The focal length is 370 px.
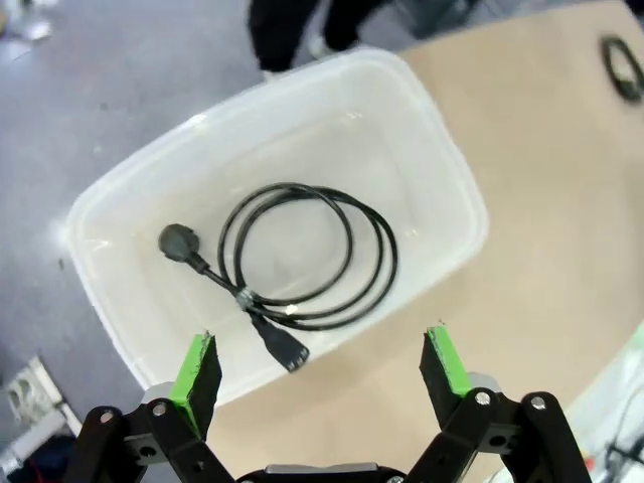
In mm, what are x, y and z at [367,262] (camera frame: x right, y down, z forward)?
(51, 16, 396)

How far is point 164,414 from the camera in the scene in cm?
9.0

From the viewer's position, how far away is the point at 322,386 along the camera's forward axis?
395 mm

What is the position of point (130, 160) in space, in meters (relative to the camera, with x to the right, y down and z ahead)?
(-0.154, -0.070, 0.261)

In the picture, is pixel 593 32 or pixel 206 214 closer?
pixel 206 214

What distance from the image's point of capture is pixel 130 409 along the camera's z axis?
1.201 m

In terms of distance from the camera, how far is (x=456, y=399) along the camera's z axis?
9.9 cm

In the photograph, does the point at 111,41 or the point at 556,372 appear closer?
the point at 556,372

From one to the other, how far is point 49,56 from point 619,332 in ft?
6.972

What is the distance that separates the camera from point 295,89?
0.939 feet

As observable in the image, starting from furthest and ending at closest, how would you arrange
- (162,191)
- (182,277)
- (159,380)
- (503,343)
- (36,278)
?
1. (36,278)
2. (503,343)
3. (182,277)
4. (162,191)
5. (159,380)

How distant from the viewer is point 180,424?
0.087 m

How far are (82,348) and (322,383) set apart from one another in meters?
1.240

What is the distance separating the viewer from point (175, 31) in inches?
48.15

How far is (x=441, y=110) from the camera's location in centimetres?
41.5

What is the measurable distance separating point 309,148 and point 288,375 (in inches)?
9.91

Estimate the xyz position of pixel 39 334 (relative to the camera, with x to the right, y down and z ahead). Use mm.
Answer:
(-1149, 357, 1140)

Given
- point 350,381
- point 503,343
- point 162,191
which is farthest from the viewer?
point 503,343

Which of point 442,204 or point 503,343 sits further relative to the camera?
point 503,343

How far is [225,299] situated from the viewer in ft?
1.216

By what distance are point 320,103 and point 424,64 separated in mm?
174

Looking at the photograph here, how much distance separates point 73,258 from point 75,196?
1205 mm

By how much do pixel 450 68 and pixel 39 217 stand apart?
1.496 meters
